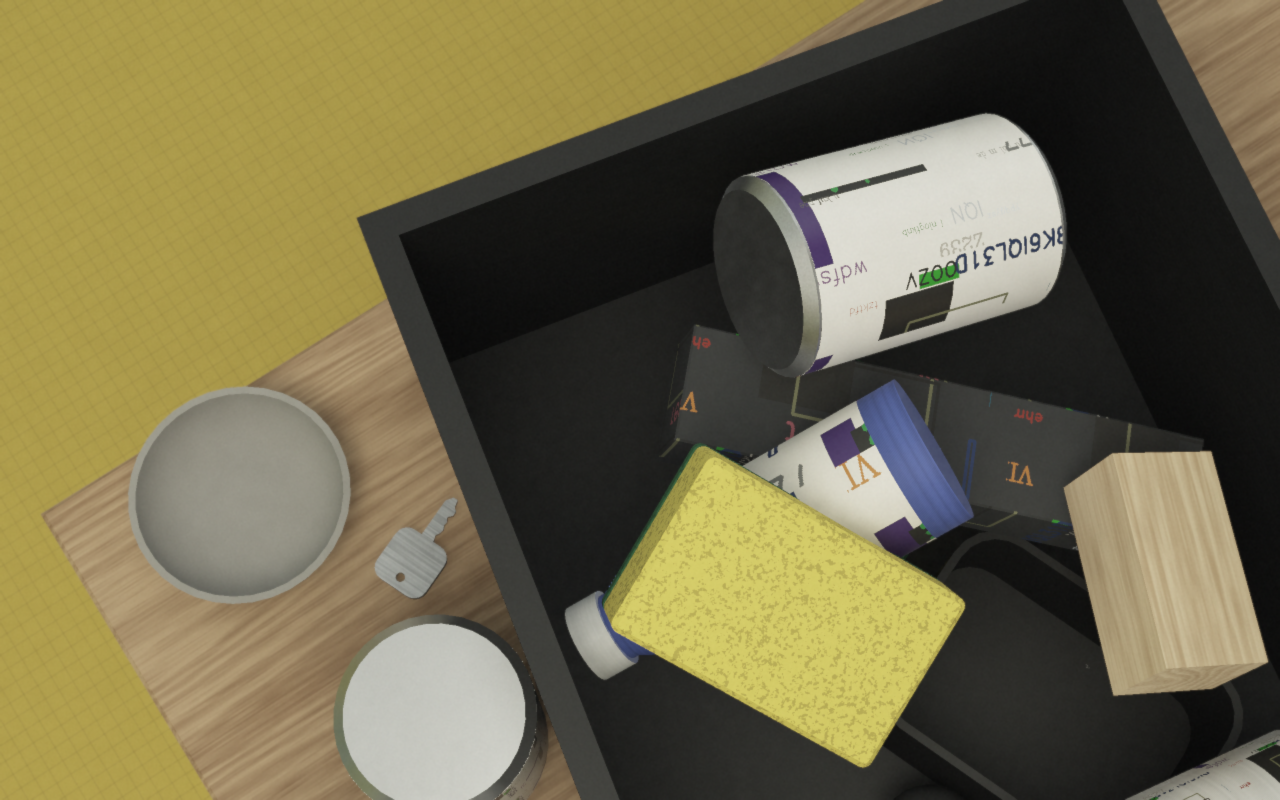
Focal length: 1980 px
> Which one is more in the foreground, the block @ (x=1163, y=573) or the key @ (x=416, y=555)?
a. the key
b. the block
b.
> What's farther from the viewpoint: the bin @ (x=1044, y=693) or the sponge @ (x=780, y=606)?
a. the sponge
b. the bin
b.
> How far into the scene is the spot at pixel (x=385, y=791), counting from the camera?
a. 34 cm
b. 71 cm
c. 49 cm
b.
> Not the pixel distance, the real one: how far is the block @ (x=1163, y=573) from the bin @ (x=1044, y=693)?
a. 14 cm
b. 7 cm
a.
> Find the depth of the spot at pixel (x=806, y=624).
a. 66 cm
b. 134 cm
a.
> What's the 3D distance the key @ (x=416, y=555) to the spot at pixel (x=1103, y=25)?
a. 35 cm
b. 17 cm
a.
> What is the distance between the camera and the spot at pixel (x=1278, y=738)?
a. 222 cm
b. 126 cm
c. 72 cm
c.
